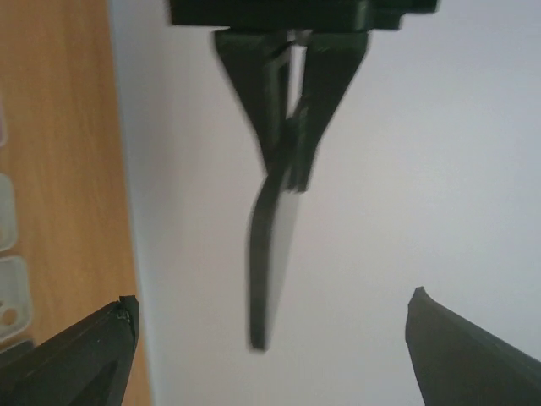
Prompt: Could you figure out which of point (164, 218) and point (285, 171) is farther away?
Response: Point (164, 218)

Prompt: Work out how far point (475, 241) is from the camera's viewpoint. Give it in inches.
Response: 18.2 inches

Prompt: Which of point (241, 59) or point (364, 268) is the shorter distance from the camera?
Response: Point (241, 59)

Prompt: Tell me the distance from the viewpoint to point (195, 51). Give it in inches.
Response: 20.9 inches

Prompt: What's the distance from my viewpoint to point (346, 13) (inches)?
Response: 4.1 inches

